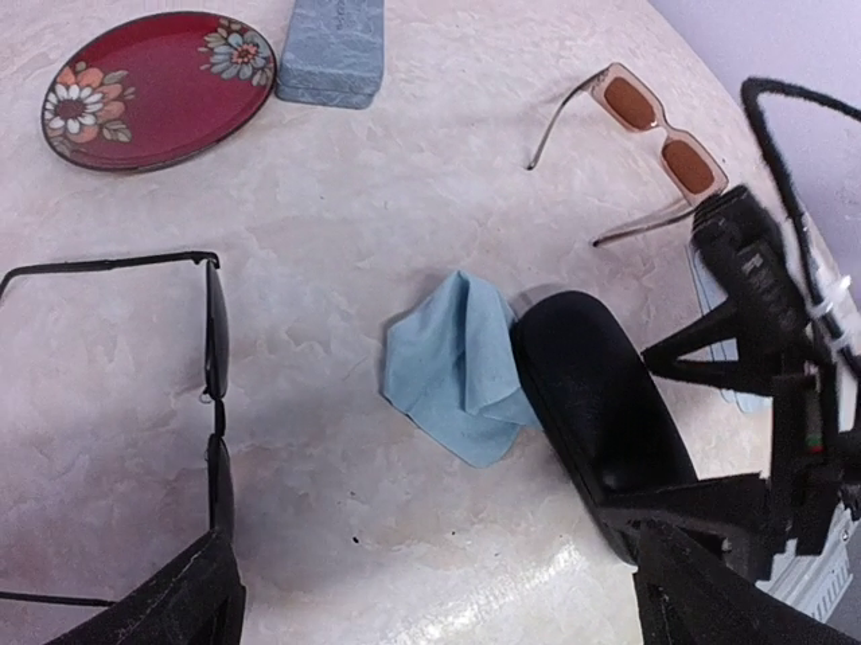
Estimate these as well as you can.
The separation between the fingertips and the light blue cloth at (450, 379) measures 5.8 inches.
